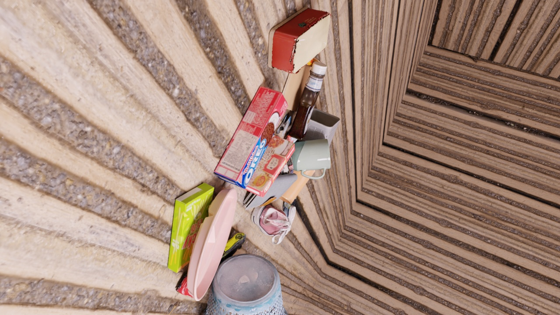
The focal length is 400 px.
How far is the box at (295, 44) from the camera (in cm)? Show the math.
Edge pixels: (298, 11), (297, 71)
Actual size ≈ 12.5 cm
Size in the image = √((298 - 297)² + (71 - 11)²) = 60 px
Depth = focal length · actual size / size in the image = 400 · 12.5 / 60 = 83.3 cm
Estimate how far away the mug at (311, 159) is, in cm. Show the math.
Edge pixels: (312, 140), (312, 179)
Actual size ≈ 11.0 cm
Size in the image = 179 - 140 = 39 px
Depth = focal length · actual size / size in the image = 400 · 11.0 / 39 = 112.8 cm
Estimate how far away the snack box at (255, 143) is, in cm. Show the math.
Edge pixels: (276, 91), (228, 182)
Actual size ≈ 20.9 cm
Size in the image = √((276 - 228)² + (182 - 91)²) = 103 px
Depth = focal length · actual size / size in the image = 400 · 20.9 / 103 = 81.2 cm
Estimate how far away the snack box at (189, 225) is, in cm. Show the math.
Edge pixels: (202, 182), (174, 271)
Actual size ≈ 17.6 cm
Size in the image = √((202 - 174)² + (271 - 182)²) = 93 px
Depth = focal length · actual size / size in the image = 400 · 17.6 / 93 = 75.7 cm
